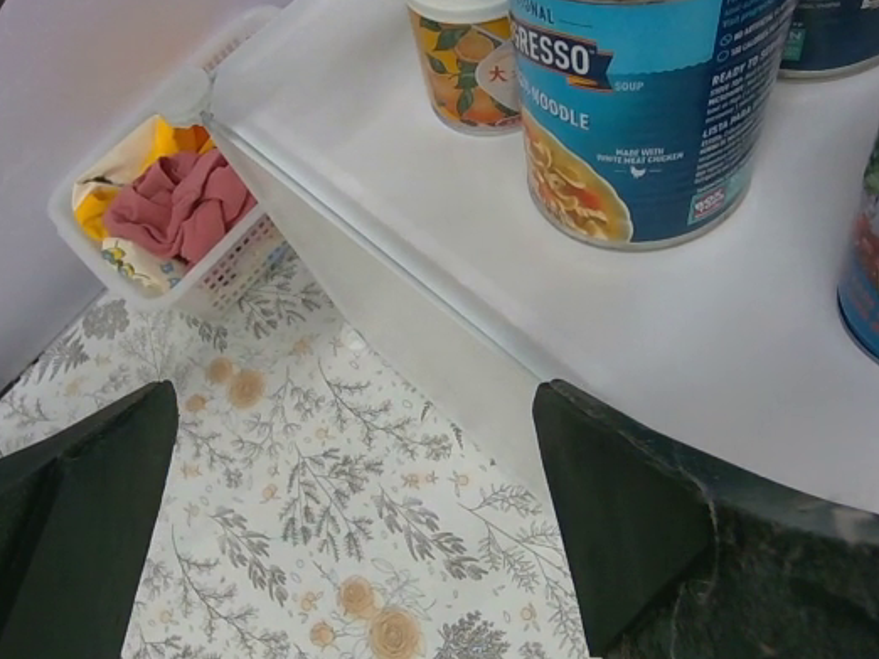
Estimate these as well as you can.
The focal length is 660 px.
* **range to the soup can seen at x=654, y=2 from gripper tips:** 122 mm
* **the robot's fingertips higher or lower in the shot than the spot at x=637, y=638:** higher
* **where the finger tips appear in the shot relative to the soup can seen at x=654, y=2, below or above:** below
